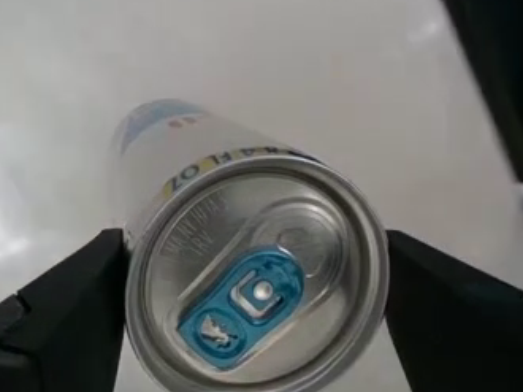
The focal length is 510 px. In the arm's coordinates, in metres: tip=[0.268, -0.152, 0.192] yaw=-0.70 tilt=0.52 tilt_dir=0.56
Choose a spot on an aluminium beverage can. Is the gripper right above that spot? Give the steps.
Aluminium beverage can: pixel (257, 284)
Spot straight below the gripper: (255, 254)
Error right in the picture ≈ 0.000 m
Error up in the picture ≈ -0.006 m
Picture right, in the arm's axes = (cos(yaw), sin(yaw)) = (cos(-0.70), sin(-0.70)) = (0.765, -0.644)
Picture up, in the arm's axes = (-sin(yaw), cos(yaw)) = (0.644, 0.765)
Move = error right × picture right + error up × picture up = 0.000 × (0.765, -0.644) + (-0.006) × (0.644, 0.765) = (-0.004, -0.005) m
Target = tip + move = (0.268, -0.152) + (-0.004, -0.005) = (0.264, -0.157) m
Length of the move = √((-0.004)² + (-0.005)²) = 0.006 m
Lined up (within 0.02 m)? 0.006 < 0.02, so yes
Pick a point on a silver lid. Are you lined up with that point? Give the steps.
Silver lid: pixel (274, 202)
Spot straight below the gripper: (255, 254)
Error right in the picture ≈ 0.002 m
Error up in the picture ≈ 0.011 m
Picture right, in the arm's axes = (cos(yaw), sin(yaw)) = (cos(-0.70), sin(-0.70)) = (0.765, -0.644)
Picture up, in the arm's axes = (-sin(yaw), cos(yaw)) = (0.644, 0.765)
Move = error right × picture right + error up × picture up = 0.002 × (0.765, -0.644) + 0.011 × (0.644, 0.765) = (0.009, 0.007) m
Target = tip + move = (0.268, -0.152) + (0.009, 0.007) = (0.277, -0.145) m
Length of the move = √(0.009² + 0.007²) = 0.011 m
Lined up (within 0.02 m)? 0.011 < 0.02, so yes
